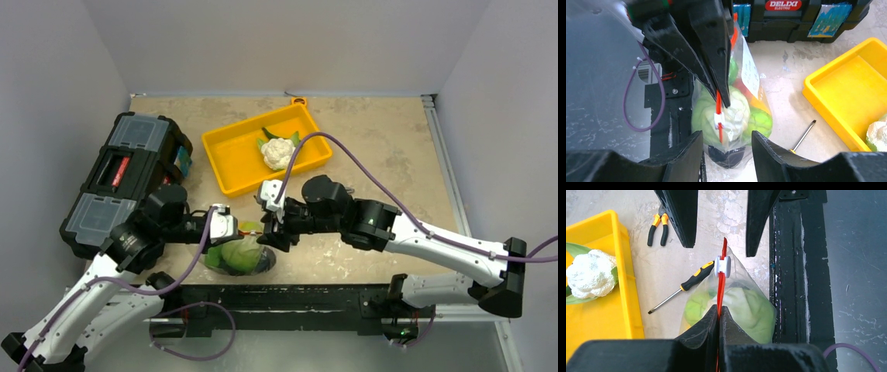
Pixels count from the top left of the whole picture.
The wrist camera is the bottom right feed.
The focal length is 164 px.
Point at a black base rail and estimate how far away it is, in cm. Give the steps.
Location: (796, 285)
Edges: (770, 272), (829, 269)
Span in the image = sqrt((829 - 770)**2 + (272 - 269)**2) = 59 px
Actual span ~ 12.3 cm
Depth = focal length * actual span / span in the image = 164 * 12.3 / 59 = 34.2 cm
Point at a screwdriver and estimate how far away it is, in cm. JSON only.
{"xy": [682, 288], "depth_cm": 37.5}
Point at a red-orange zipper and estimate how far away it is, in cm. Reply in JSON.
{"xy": [720, 288], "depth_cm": 11.6}
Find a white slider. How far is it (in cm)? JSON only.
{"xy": [722, 265], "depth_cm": 11.5}
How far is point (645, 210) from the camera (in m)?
0.478
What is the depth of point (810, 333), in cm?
31.8
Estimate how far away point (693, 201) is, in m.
0.115
